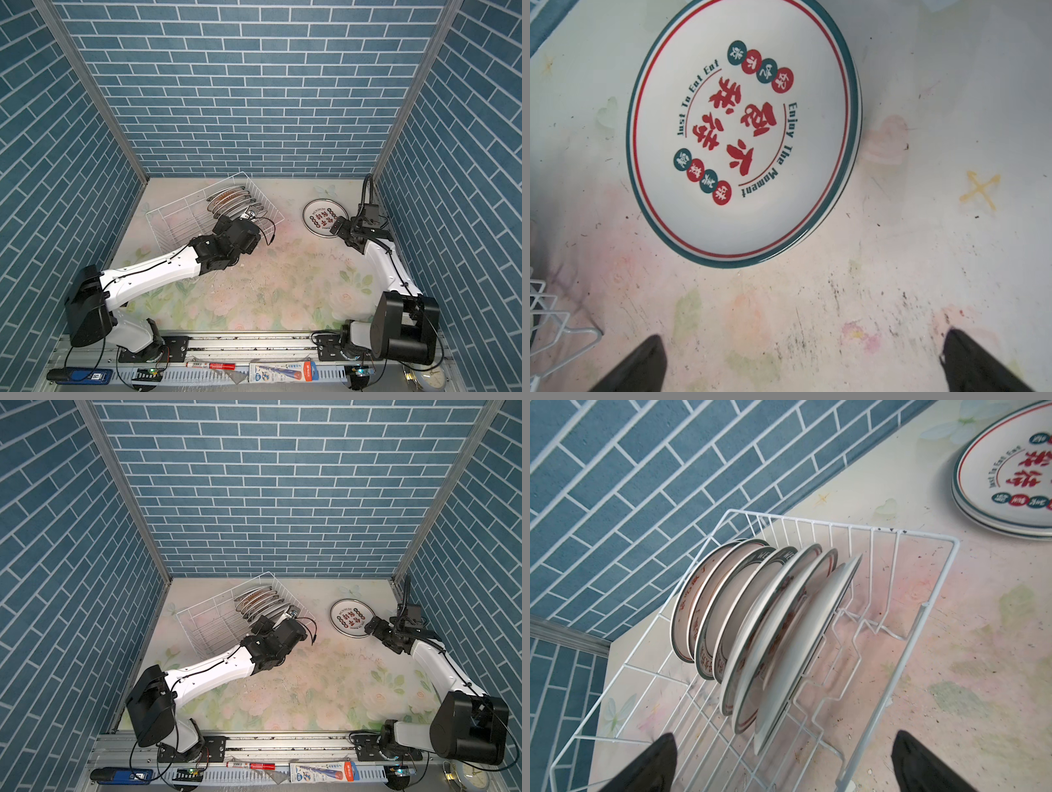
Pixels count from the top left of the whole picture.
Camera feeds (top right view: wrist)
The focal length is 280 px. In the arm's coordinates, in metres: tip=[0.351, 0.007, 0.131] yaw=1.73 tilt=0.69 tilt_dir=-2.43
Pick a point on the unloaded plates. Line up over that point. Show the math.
Unloaded plates: at (744, 122)
Where the gripper would land: (863, 277)
Gap right in the image ≈ -0.088 m
Gap up in the image ≈ 0.111 m
Image right, in the arm's axes = (cos(yaw), sin(yaw)) = (cos(1.73), sin(1.73)) = (-0.159, 0.987)
Image up, in the arm's axes = (-sin(yaw), cos(yaw)) = (-0.987, -0.159)
Move = gap right × image right + gap up × image up = -0.088 × (-0.159, 0.987) + 0.111 × (-0.987, -0.159) = (-0.096, -0.105) m
Target = tip + move = (0.351, 0.007) + (-0.096, -0.105) = (0.255, -0.098) m
Distance to move = √((-0.096)² + (-0.105)²) = 0.142 m
Lined up to begin with (within 0.02 m)? 0.142 ≥ 0.02, so no
